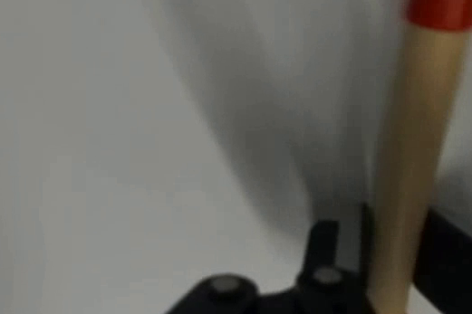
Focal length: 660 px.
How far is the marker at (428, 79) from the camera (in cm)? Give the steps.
True size: about 1.3 cm
Edges: (396, 71), (457, 86)
Size in the image = sqrt((457 - 396)^2 + (86 - 71)^2) = 63 px
Depth = focal length * true size / size in the image = 660 * 1.3 / 63 = 13.6 cm
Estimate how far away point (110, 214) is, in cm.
18.4
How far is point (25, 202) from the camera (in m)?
0.187
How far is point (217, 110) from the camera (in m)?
0.163
